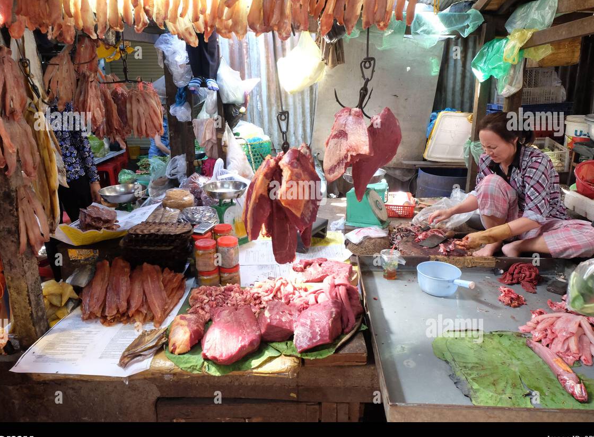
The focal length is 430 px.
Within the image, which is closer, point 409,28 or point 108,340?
point 108,340

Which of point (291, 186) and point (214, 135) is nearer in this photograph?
point (291, 186)

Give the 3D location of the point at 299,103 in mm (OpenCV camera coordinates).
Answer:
(43, -2101, 7733)

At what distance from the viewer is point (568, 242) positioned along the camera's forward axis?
376 cm

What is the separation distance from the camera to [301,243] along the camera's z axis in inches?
167

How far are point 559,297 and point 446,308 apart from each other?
2.92 ft

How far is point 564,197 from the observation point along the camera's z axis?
5385mm

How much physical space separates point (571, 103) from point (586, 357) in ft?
18.2

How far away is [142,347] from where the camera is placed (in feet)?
9.12

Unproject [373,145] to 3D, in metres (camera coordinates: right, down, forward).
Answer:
(0.46, -0.44, 2.57)

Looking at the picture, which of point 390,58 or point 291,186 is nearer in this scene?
point 291,186

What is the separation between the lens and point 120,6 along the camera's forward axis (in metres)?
2.48

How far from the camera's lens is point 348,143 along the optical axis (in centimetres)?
246

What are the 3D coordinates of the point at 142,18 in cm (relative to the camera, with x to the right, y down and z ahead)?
(-89, -116, 247)

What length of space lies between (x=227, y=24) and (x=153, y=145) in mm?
6773

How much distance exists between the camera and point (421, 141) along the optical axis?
7591mm

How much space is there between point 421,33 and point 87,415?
6047mm

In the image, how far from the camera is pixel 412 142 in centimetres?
761

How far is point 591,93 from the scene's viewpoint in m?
6.80

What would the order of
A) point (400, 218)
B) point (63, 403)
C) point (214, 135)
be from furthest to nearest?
point (214, 135)
point (400, 218)
point (63, 403)

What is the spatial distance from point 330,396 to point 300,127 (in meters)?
5.81

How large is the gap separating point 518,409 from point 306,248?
2.50 m

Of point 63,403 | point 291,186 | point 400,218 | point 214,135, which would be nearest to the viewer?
point 291,186
